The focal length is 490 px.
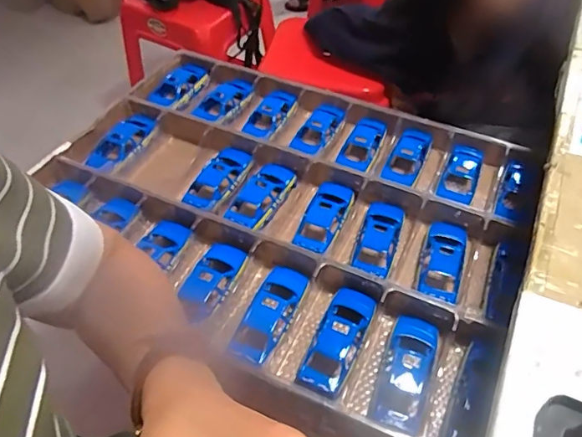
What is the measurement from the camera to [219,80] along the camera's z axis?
84.7 centimetres

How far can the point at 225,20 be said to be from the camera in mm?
1221

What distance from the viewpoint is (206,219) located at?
1.987 ft

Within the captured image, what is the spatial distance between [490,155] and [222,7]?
81.5cm

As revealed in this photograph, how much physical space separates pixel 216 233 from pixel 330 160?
0.595 ft

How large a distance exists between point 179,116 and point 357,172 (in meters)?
0.282

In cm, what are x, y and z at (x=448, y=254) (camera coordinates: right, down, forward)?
(18.6, 4.3, 56.6)

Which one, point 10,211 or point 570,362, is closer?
point 10,211

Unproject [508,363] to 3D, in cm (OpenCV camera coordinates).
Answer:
(15.1, 10.1, 33.0)

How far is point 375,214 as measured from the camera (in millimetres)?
633

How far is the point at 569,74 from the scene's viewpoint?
0.564 metres

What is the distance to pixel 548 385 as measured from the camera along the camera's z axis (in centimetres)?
32.0

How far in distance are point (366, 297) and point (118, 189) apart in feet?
1.142

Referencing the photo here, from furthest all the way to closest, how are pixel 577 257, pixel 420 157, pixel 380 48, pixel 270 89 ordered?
pixel 380 48, pixel 270 89, pixel 420 157, pixel 577 257

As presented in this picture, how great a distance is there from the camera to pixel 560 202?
42.4cm

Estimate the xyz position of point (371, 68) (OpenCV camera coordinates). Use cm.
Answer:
(17.2, -31.8, 102.6)

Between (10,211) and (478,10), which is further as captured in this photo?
(478,10)

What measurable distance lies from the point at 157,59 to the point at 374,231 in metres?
1.086

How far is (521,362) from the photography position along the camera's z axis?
0.329 m

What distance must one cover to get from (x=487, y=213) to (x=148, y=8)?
999mm

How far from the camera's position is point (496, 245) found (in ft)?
1.994

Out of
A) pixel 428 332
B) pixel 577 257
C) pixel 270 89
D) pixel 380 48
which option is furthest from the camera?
pixel 380 48

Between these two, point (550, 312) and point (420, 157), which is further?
point (420, 157)
